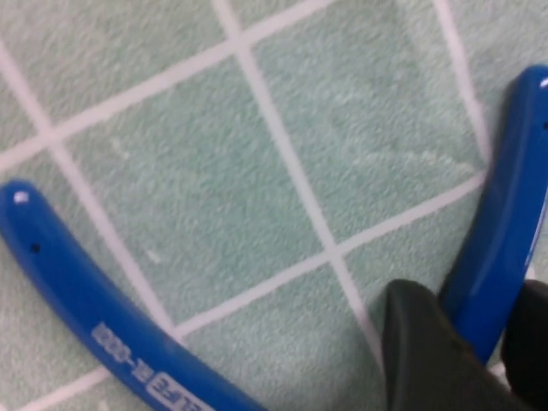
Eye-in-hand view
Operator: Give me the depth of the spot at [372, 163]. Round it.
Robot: 11 cm.
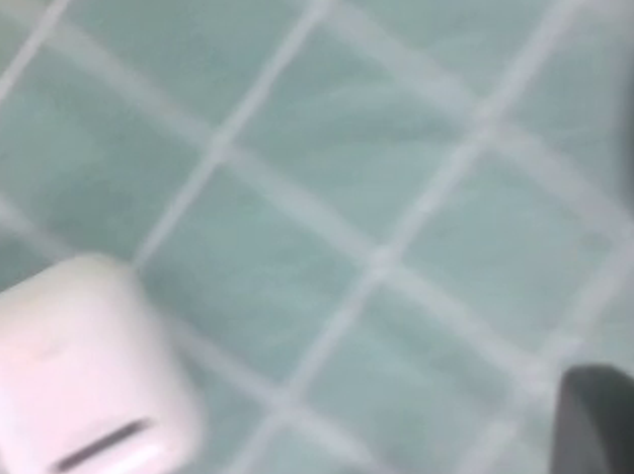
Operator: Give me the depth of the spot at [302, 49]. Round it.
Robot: 35 cm.
